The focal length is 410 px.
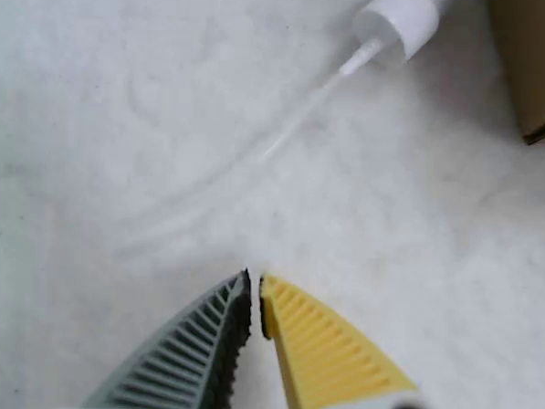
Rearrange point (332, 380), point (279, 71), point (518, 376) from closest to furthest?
point (332, 380) → point (518, 376) → point (279, 71)

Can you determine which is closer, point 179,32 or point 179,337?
point 179,337

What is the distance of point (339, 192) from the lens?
0.152m

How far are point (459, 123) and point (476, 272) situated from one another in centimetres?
5.4

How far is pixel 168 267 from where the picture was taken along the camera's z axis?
15.3cm

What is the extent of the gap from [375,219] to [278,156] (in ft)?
0.141

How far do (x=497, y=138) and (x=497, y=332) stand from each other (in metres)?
0.069

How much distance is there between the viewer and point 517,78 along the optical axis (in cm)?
14.5

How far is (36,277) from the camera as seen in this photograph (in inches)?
6.19

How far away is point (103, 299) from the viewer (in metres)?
0.153

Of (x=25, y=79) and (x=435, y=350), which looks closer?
(x=435, y=350)

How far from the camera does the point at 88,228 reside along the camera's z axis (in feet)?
0.521

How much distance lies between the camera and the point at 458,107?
153 millimetres

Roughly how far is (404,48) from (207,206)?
90 mm

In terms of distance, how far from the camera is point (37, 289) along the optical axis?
0.156 meters

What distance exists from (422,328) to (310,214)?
5.5 centimetres

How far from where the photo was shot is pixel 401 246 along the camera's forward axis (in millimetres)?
147

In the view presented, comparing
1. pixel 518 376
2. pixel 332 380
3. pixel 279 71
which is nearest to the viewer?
pixel 332 380

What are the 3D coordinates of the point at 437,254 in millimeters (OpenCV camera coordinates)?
(58, 18, 145)

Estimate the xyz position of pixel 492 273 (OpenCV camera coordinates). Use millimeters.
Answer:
(76, 24, 142)

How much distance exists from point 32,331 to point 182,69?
11.5 cm

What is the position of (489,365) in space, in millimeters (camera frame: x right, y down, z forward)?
(73, 54, 137)

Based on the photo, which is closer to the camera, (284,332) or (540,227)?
(284,332)
